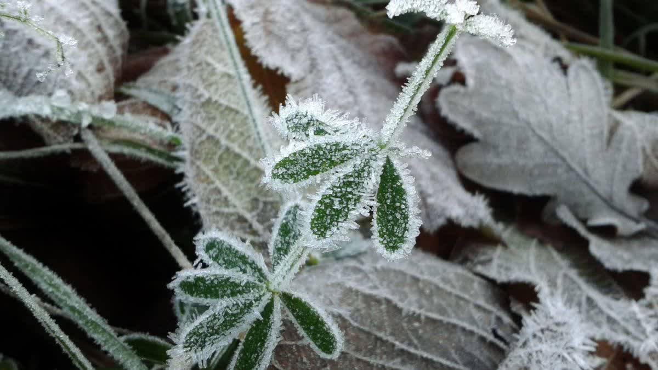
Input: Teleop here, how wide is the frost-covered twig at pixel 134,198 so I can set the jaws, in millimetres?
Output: 2 mm or so.
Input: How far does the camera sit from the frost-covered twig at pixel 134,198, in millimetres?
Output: Approximately 141 mm.
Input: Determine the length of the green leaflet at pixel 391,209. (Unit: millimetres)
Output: Around 13 mm, longest side.
